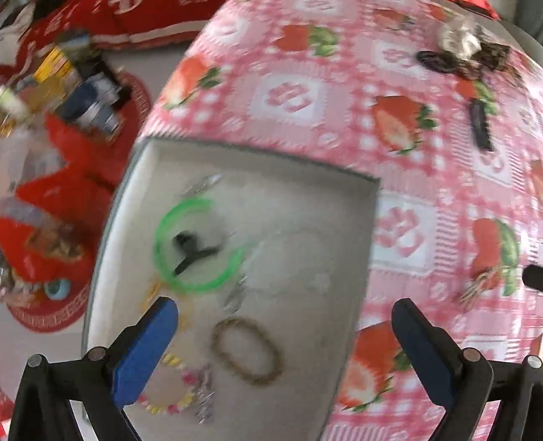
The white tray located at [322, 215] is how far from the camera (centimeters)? Approximately 21.3 centimeters.
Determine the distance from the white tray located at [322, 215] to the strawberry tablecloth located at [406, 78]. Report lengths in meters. Approximately 0.221 meters.
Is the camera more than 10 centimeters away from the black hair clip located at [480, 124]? Yes.
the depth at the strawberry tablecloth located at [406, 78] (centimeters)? Approximately 25.7 centimeters.
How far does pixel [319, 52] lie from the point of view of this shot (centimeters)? Approximately 27.4 centimeters.
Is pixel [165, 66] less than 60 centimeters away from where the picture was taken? No.
